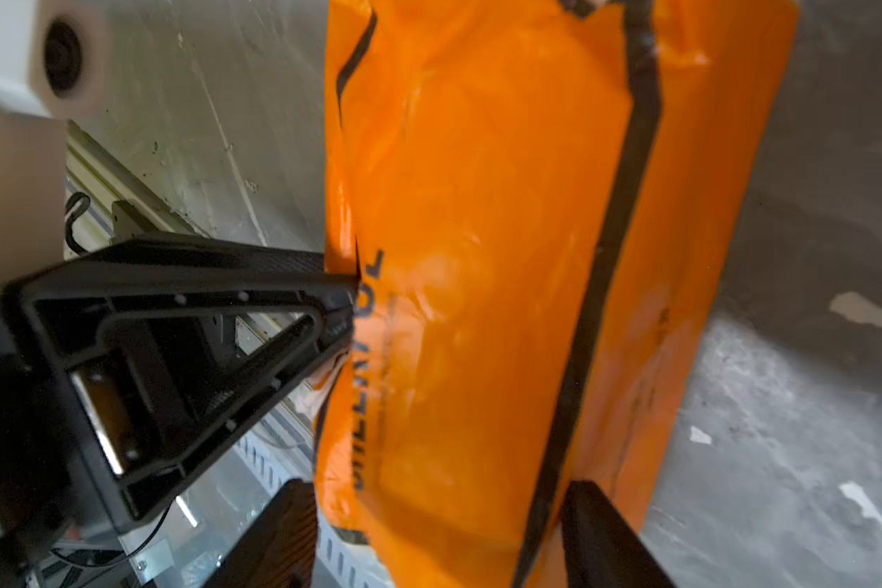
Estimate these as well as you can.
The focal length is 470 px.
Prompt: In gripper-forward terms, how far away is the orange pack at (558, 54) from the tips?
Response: 1.6 centimeters.

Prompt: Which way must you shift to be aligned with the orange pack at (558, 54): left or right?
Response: Right.

